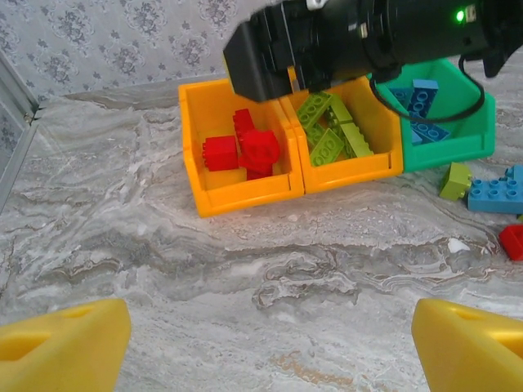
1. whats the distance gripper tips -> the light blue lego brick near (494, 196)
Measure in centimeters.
About 35.6 centimeters.
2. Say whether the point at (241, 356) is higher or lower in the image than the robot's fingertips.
The point at (241, 356) is lower in the image.
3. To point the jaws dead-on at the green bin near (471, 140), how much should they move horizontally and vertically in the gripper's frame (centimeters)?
Go 24.2 centimeters right and 3.2 centimeters down.
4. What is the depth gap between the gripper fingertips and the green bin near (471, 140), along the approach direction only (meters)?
Approx. 0.307 meters.
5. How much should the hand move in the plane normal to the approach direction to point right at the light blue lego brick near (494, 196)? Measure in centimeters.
It's 24.5 centimeters right and 7.7 centimeters down.
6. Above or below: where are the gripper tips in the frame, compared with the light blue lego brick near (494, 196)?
In the frame, the gripper tips are below the light blue lego brick near (494, 196).
